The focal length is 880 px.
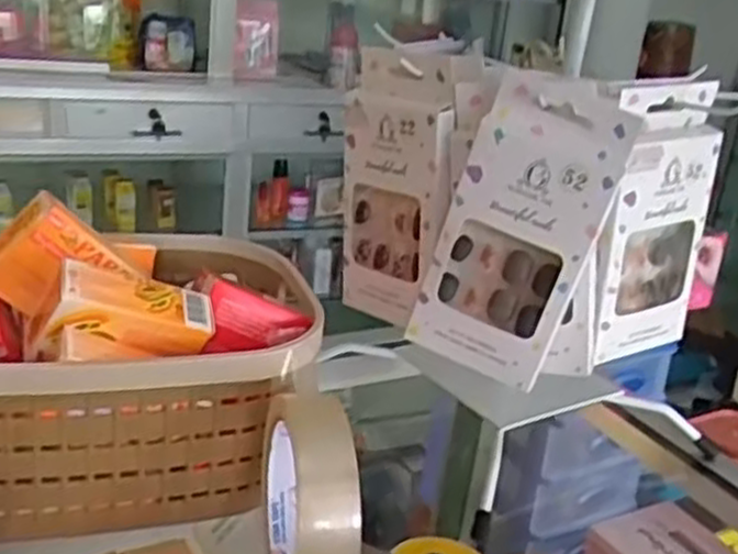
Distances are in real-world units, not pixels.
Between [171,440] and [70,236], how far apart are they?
11.0 cm

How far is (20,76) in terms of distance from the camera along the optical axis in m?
1.712

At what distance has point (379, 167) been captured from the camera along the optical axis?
0.457 m

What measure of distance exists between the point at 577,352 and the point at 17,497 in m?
0.273

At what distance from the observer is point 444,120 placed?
1.394ft

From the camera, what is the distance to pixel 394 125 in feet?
1.452

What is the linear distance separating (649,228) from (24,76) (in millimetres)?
1555

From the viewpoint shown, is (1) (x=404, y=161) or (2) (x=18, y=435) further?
(1) (x=404, y=161)

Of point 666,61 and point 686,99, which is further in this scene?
point 666,61

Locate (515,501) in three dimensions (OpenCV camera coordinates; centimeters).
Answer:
(12.7, 19.4, 76.1)

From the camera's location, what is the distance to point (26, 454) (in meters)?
0.390

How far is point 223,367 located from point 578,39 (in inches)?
83.34

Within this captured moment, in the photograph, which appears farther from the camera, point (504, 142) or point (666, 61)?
point (666, 61)

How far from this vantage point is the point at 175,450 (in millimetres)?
414

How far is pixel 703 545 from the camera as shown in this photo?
0.551m

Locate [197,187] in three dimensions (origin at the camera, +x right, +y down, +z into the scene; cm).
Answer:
(-44.9, -23.4, 228.4)

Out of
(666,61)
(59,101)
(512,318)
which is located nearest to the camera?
(512,318)

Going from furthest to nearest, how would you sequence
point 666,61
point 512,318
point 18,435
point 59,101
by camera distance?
point 666,61
point 59,101
point 512,318
point 18,435

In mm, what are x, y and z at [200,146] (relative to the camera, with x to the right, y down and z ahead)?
(-341, -263, 1767)

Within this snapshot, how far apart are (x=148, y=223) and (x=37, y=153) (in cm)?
26.7

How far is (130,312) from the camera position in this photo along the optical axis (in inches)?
15.85

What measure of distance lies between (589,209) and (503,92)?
6.7 centimetres

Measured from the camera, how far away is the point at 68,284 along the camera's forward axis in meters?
0.391
